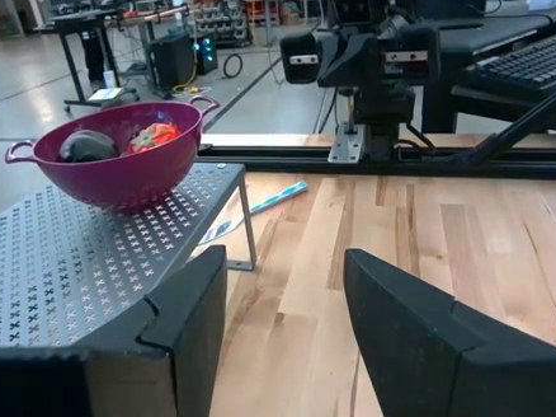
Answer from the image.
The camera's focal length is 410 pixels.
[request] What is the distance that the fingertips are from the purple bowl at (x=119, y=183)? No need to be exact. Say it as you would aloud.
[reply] Two hundred forty-one millimetres
